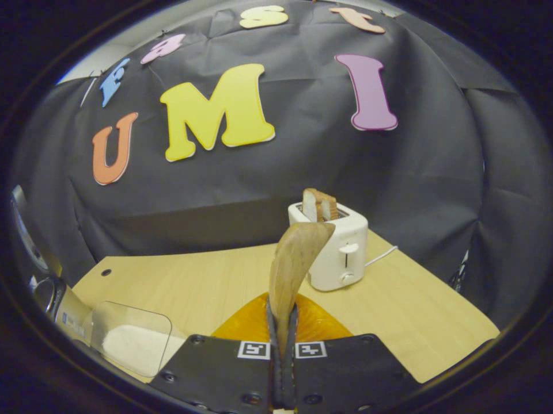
* **real distance the wooden table at x=188, y=282 to the point at x=197, y=236:** 201 millimeters
* **range to the wooden table at x=188, y=282:** 417 millimeters
* **deeper of the point at x=283, y=303 and the white toaster at x=337, y=253:** The white toaster at x=337, y=253
* **the point at x=352, y=260 observed depth:** 322 millimeters
* **the point at x=225, y=259 depth estimate:** 522 millimeters
